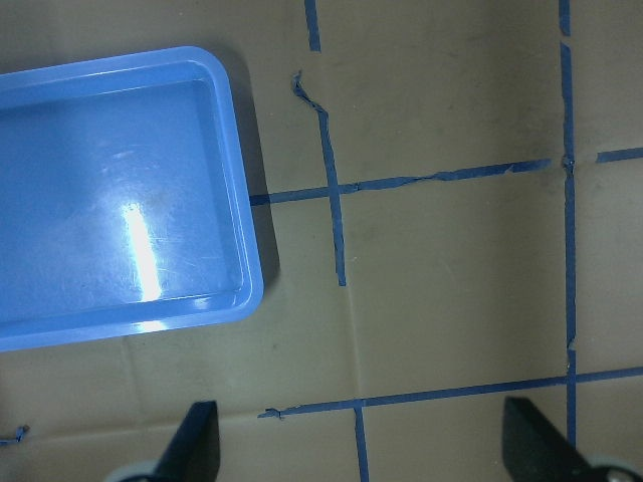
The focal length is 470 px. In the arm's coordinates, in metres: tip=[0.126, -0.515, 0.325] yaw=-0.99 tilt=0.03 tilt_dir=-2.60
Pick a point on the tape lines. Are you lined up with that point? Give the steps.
Tape lines: pixel (333, 191)
Going straight down, the gripper lands at: (338, 255)
Gap right in the picture: about -0.004 m
Gap up in the picture: about 0.066 m
Picture right, in the arm's axes = (cos(yaw), sin(yaw)) = (cos(-0.99), sin(-0.99)) = (0.549, -0.836)
Picture up, in the arm's axes = (-sin(yaw), cos(yaw)) = (0.836, 0.549)
Move = gap right * picture right + gap up * picture up = -0.004 * (0.549, -0.836) + 0.066 * (0.836, 0.549) = (0.053, 0.040) m
Target = tip + move = (0.126, -0.515) + (0.053, 0.040) = (0.179, -0.475) m
Length of the move = sqrt(0.053^2 + 0.040^2) = 0.066 m
Lined up (within 0.02 m)? 0.066 >= 0.02, so no
